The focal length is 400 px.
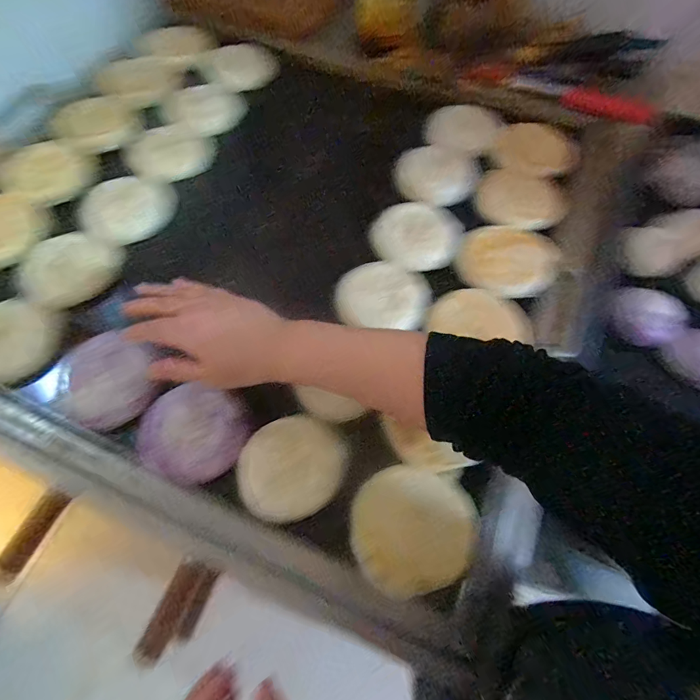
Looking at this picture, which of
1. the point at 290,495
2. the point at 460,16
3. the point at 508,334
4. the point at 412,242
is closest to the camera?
the point at 290,495

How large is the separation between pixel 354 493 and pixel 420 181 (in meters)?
0.427

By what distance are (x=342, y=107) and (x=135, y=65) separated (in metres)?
0.365

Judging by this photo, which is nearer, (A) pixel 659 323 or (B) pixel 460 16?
(A) pixel 659 323

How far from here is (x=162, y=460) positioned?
39.1 centimetres

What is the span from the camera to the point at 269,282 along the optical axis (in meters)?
0.560

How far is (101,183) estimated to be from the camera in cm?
55.4

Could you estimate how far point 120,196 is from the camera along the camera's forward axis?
0.551 m

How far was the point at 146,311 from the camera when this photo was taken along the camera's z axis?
350mm

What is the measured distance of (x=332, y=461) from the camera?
39.2cm

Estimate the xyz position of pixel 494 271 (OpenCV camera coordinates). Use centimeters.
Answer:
(17.8, -9.7, 48.6)

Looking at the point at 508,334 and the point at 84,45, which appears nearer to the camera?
the point at 508,334

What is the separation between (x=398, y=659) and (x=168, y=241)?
554 millimetres

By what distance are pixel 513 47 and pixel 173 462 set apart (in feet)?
2.598

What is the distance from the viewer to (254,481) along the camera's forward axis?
0.378 m

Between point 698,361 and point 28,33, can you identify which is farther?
point 28,33

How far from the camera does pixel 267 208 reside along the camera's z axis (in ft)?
1.927

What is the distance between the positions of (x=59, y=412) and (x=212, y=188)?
359 mm

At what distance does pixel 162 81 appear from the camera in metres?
0.629

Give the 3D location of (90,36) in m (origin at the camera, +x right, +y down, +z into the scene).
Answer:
(-0.473, -0.571, 0.721)

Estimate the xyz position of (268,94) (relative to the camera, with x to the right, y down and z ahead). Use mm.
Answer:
(-129, -403, 623)

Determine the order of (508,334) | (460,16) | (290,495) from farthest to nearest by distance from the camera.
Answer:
(460,16) → (508,334) → (290,495)

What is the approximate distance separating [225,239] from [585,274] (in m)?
0.483
